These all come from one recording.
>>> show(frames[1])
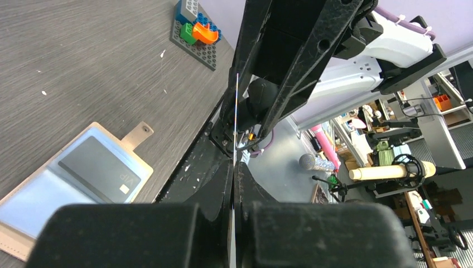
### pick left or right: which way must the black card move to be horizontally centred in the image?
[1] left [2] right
2

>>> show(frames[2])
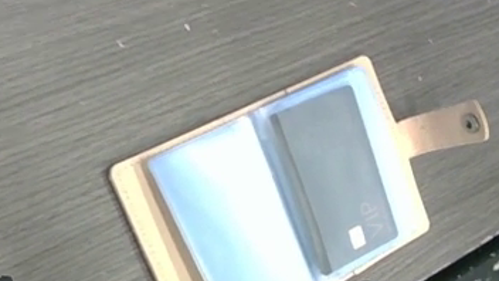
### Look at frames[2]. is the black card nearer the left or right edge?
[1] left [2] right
2

